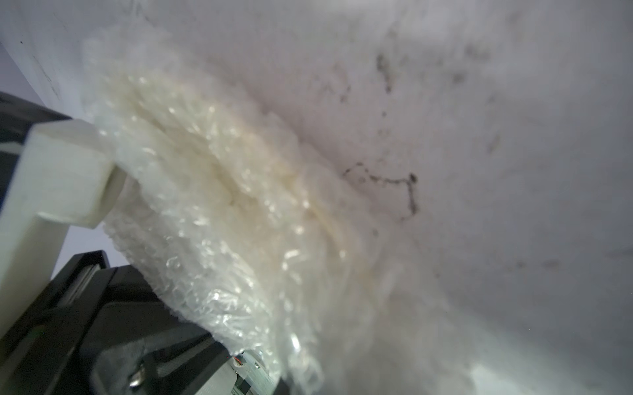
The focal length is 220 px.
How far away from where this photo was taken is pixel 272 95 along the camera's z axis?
6.4 centimetres

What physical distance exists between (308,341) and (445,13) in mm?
83

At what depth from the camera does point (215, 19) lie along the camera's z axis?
6.5cm

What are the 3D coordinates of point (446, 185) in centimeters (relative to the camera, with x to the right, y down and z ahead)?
(3.2, -0.2, 5.3)

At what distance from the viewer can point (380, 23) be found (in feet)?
0.149

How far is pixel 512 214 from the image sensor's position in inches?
1.89

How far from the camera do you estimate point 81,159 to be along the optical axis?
70mm

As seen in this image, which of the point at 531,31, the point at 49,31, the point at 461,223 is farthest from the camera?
the point at 49,31

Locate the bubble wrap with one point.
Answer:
(239, 274)

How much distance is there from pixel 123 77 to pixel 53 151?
0.030 meters

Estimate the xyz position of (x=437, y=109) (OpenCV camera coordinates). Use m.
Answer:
(0.026, -0.017, 0.047)

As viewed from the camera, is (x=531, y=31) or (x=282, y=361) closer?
(x=531, y=31)

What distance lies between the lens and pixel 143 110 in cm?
6.3

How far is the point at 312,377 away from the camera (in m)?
0.061

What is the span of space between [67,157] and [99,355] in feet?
0.249

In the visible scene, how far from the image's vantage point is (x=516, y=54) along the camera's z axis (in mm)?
37

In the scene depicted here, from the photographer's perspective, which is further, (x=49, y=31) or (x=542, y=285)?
(x=49, y=31)
